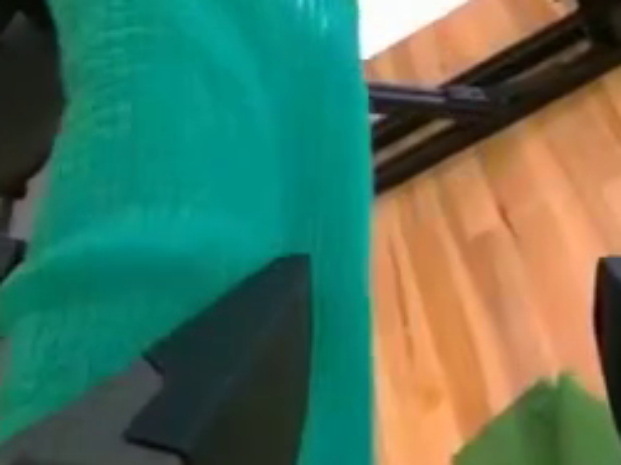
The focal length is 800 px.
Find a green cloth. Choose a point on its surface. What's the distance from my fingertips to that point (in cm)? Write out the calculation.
Where the fingertips would meet: pixel (460, 286), depth ≈ 10.9 cm
Green cloth: pixel (211, 164), depth ≈ 10.1 cm
Forward = object depth - fingertip depth = 10.1 - 10.9 = -0.8 cm
Right of the fingertips ≈ -3.2 cm
Down from the fingertips ≈ -1.7 cm
Total distance = sqrt(forward^2 + right^2 + down^2) = sqrt((-0.8)^2 + (-3.2)^2 + (-1.7)^2) = 3.7 cm
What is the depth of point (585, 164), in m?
0.679
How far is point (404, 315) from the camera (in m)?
0.682
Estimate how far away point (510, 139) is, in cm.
73.6
